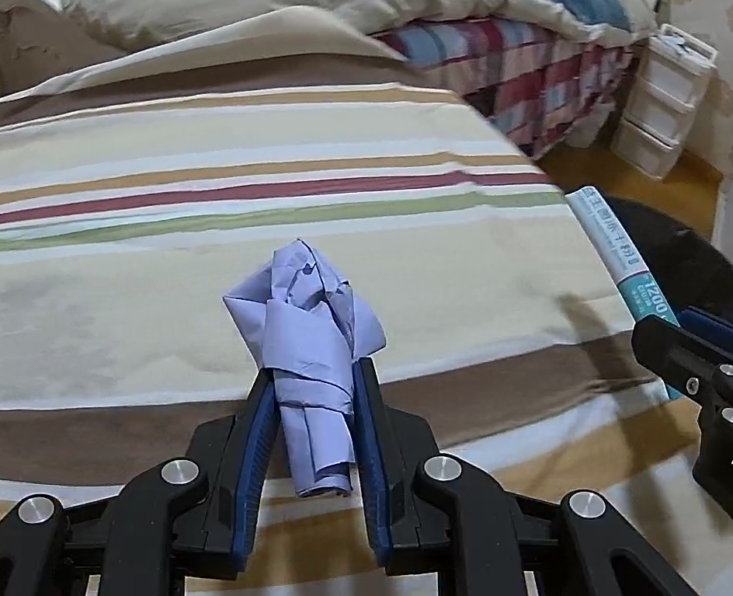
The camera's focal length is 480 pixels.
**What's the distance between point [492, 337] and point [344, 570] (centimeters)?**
Roughly 10.7 centimeters

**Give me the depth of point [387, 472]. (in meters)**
Roughly 0.083 meters

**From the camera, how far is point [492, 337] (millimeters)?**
Roughly 189 millimeters

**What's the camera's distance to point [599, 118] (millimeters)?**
Roughly 1561 millimeters

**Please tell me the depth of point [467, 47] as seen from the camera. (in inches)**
Roughly 23.6 inches

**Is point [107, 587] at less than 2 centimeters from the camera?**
Nope

